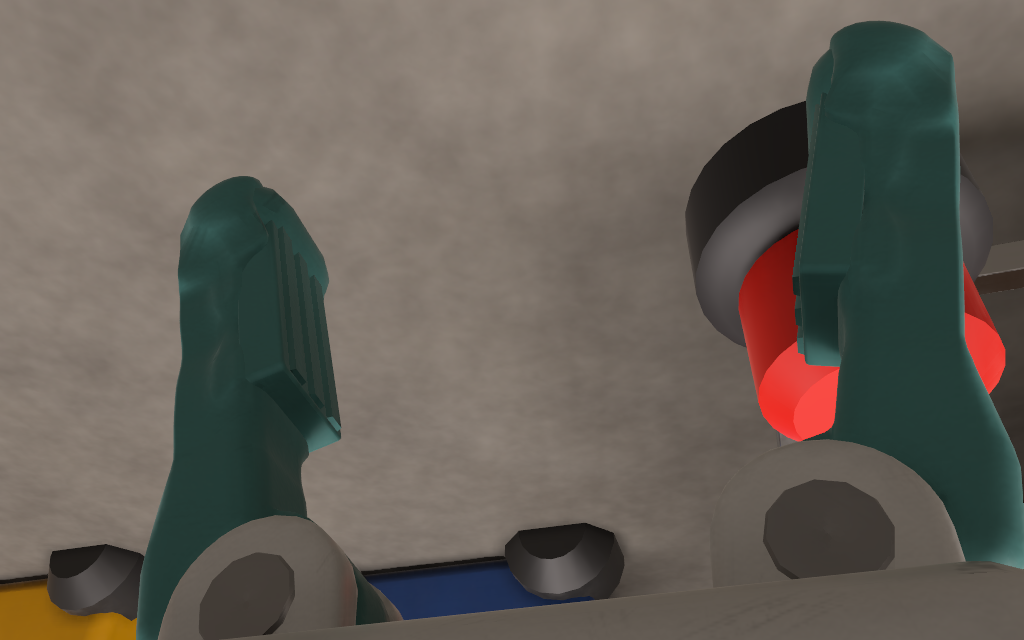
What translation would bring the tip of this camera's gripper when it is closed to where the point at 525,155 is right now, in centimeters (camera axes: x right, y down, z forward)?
(1.6, -23.0, 115.7)

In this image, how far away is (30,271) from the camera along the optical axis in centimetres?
149.6

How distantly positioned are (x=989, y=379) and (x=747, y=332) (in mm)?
47

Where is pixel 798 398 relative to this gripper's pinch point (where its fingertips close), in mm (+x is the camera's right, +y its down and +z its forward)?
(53, 38, 45)

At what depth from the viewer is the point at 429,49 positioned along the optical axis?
1.149 meters

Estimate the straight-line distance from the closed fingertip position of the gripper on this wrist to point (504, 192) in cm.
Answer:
122.5

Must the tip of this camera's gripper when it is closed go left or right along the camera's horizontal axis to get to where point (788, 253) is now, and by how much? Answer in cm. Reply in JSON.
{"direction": "right", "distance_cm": 5.4}

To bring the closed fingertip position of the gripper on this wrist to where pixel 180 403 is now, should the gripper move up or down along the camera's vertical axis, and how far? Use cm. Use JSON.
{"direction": "down", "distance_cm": 3.2}

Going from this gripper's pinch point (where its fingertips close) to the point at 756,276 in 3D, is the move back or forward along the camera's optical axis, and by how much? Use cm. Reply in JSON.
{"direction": "forward", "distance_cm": 6.1}

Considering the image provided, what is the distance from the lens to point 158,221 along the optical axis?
1.398m

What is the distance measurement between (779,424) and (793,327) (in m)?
0.025

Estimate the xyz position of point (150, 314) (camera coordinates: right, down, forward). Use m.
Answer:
(-0.684, -0.010, 1.574)

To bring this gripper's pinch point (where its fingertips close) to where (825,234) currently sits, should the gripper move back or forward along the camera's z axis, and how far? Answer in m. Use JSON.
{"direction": "back", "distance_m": 0.036}

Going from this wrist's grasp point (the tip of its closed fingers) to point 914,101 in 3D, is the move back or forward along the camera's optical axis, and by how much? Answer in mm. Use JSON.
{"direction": "back", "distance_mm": 28}

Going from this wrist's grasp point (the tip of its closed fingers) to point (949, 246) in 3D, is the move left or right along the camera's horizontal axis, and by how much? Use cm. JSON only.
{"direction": "right", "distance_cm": 3.8}

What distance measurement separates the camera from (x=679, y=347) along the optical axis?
5.267 feet

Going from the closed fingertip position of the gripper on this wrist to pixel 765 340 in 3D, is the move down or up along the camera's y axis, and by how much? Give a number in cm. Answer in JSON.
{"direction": "down", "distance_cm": 2.7}

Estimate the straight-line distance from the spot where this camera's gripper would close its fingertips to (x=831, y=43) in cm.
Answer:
4.1

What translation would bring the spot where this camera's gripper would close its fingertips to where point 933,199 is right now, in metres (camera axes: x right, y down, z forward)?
(0.039, 0.010, -0.035)

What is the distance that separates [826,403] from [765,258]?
1.34 inches
